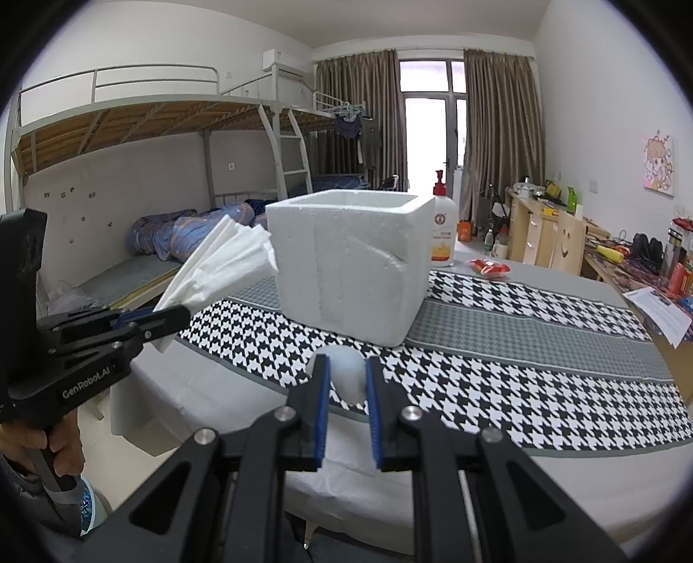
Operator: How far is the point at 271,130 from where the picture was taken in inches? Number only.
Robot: 62.8
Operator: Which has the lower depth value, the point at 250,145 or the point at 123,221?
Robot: point at 123,221
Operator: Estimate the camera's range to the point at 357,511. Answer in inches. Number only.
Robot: 5.9
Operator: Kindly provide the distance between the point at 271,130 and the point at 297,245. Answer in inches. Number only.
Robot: 70.3
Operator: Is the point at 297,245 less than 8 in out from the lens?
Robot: No
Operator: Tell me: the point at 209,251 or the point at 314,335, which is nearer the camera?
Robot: point at 209,251
